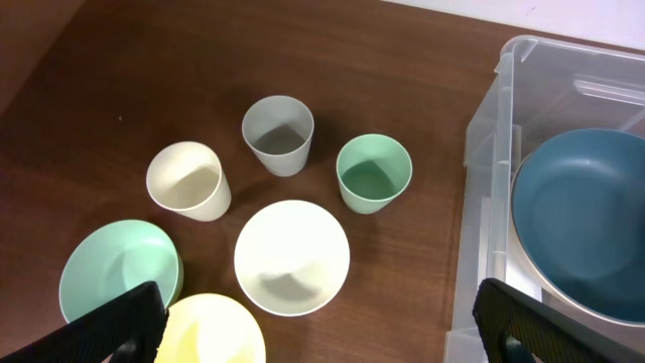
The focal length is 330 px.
### What's the range from the camera to pixel column 380, row 285?
37.6 cm

### Guess how far pixel column 19, row 137 is from the lens.
44.6 cm

### Determine whether pixel column 83, row 75 or pixel column 303, row 215 is closer to the camera.
Pixel column 303, row 215

### Estimate the camera's range to pixel column 183, row 162.
36.8 cm

### Estimate the distance from the camera to pixel column 360, row 151.
37.6 cm

